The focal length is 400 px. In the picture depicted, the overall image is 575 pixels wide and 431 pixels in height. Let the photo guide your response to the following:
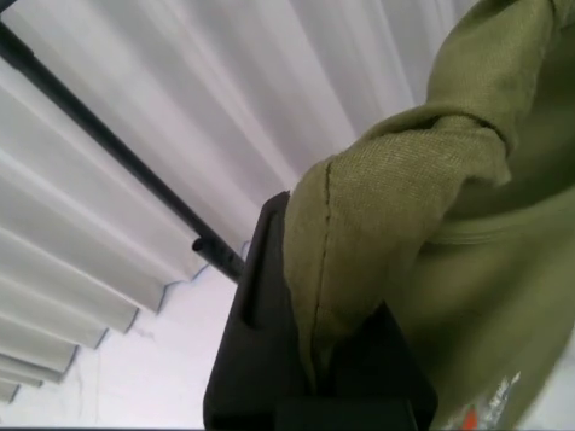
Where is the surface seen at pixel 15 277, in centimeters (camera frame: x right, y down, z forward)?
(-90.5, 20.5, 123.1)

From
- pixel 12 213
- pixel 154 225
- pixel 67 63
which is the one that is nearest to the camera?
pixel 67 63

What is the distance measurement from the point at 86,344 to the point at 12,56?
1489 millimetres

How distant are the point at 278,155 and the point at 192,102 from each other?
31.7cm

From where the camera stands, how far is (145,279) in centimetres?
148.3

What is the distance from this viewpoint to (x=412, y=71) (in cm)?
117.3

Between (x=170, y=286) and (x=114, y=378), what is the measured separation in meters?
0.402

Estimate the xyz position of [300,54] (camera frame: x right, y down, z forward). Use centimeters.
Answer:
(3.3, -43.6, 106.6)

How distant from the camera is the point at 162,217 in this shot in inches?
49.27

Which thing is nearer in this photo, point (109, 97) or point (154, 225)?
point (109, 97)

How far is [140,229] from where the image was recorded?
1.310 meters

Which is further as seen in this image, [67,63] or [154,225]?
[154,225]

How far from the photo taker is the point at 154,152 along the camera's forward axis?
115.6 centimetres

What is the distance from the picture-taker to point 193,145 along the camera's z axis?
3.815 feet

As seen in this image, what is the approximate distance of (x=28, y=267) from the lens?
1235 mm

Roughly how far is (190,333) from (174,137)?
0.722 m

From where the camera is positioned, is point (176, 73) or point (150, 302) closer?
point (176, 73)

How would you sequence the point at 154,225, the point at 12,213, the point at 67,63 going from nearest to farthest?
the point at 67,63, the point at 12,213, the point at 154,225

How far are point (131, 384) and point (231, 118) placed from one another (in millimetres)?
1027

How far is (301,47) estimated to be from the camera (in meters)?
1.046

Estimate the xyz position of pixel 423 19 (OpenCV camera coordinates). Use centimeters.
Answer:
(36.9, -53.5, 109.1)

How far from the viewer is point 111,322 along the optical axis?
1.501m

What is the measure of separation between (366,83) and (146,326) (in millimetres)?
1202
